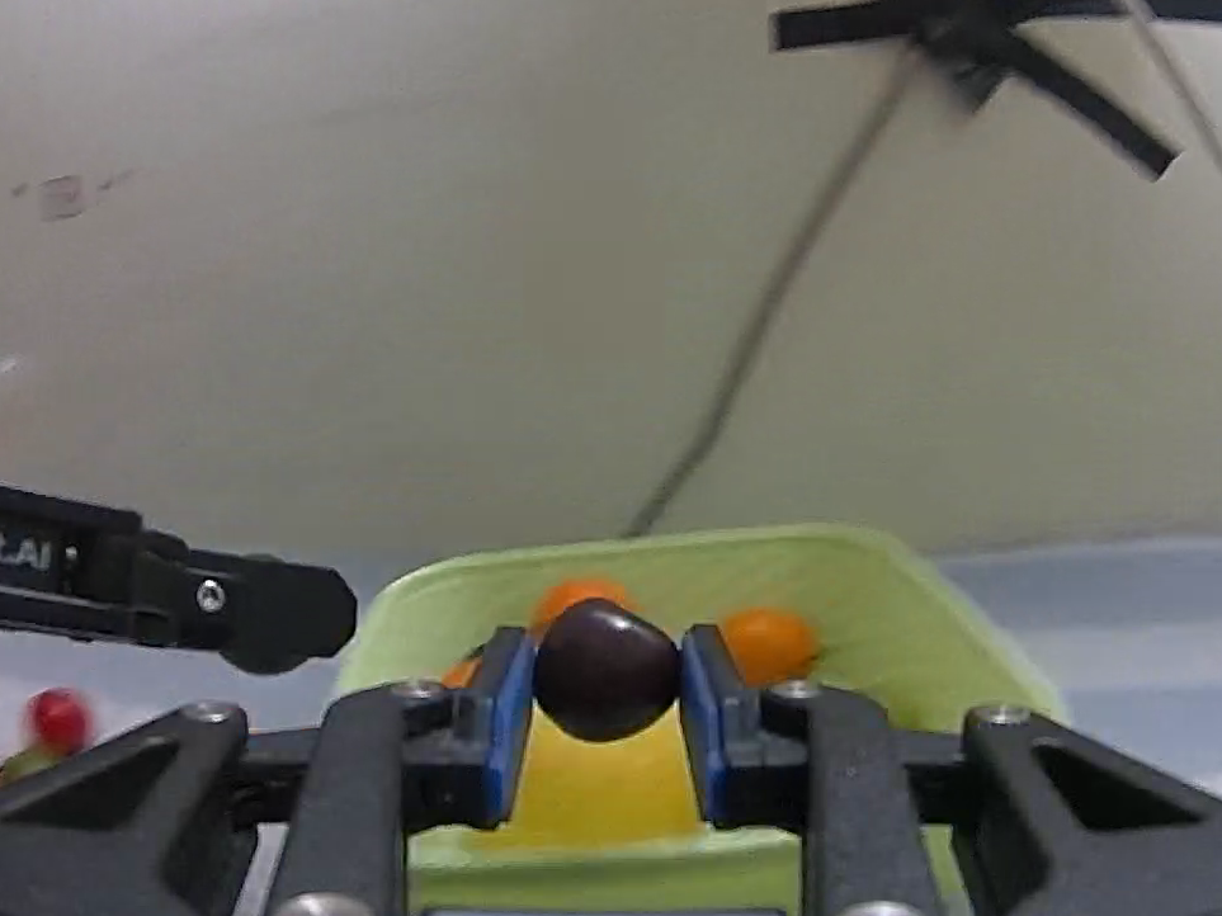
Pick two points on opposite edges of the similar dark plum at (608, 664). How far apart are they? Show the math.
Physical size ≈ 2.1 cm
Edges: (564, 732), (640, 618)
Apparent size = √((640 - 564)² + (732 - 618)²) = 137 px
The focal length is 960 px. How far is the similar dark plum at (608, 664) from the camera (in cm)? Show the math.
Depth = focal length × physical size / apparent size = 960 × 2.1 / 137 = 14.7 cm
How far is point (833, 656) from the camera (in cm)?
31.7
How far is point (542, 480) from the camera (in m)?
0.477
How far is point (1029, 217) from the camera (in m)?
0.397
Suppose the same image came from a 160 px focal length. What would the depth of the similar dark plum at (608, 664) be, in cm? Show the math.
Depth = focal length × physical size / apparent size = 160 × 2.1 / 137 = 2.5 cm
